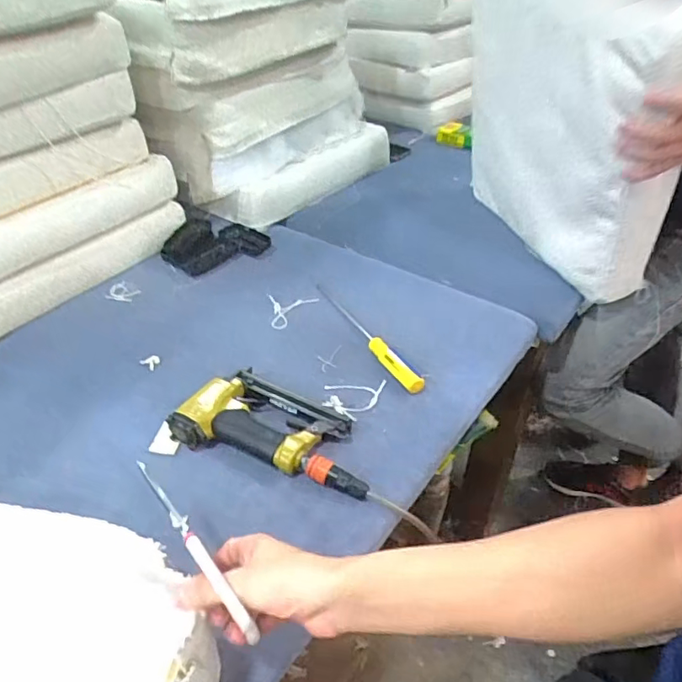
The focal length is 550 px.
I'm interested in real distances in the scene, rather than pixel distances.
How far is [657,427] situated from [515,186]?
529 millimetres

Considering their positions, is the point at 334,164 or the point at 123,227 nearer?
the point at 123,227

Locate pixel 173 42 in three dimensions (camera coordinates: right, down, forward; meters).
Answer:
(-0.302, -0.539, 1.007)

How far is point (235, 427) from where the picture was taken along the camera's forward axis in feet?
2.282

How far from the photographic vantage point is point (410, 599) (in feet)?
1.316

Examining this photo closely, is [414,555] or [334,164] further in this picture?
[334,164]

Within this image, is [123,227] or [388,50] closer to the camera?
[123,227]

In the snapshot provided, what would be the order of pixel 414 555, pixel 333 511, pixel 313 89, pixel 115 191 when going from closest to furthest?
1. pixel 414 555
2. pixel 333 511
3. pixel 115 191
4. pixel 313 89

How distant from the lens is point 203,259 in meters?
1.023

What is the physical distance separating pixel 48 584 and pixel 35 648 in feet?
0.167

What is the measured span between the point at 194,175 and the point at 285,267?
30.1cm

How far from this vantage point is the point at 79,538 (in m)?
0.506

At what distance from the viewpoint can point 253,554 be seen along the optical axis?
440 mm

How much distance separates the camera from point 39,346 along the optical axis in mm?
858

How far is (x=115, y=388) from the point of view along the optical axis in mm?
799

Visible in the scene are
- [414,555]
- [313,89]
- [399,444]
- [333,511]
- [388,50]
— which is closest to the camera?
[414,555]

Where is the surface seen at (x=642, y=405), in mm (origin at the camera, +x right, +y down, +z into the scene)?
(554, 119, 1012)

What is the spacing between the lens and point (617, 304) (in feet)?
3.031

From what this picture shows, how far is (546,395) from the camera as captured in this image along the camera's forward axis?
39.35 inches

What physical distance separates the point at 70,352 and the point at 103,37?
19.46 inches

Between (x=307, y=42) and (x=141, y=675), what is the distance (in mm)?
1196

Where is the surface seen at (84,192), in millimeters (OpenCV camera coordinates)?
(-432, -250, 937)

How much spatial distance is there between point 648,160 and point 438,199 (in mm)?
605
